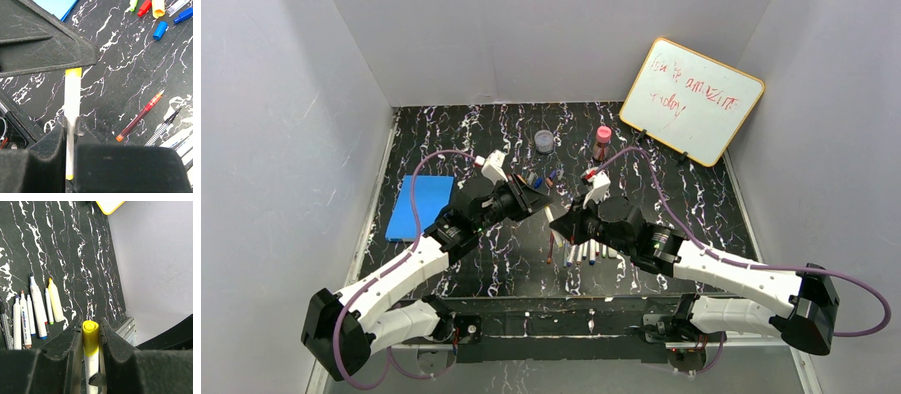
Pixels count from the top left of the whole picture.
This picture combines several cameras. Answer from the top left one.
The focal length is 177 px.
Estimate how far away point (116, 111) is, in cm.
34.5
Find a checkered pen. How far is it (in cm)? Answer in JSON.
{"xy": [163, 126], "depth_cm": 29.3}
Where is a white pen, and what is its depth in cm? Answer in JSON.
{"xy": [72, 101], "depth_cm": 13.5}
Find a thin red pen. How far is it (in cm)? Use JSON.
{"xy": [139, 115], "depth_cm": 31.4}
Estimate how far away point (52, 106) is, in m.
0.42
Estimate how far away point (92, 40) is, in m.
0.42
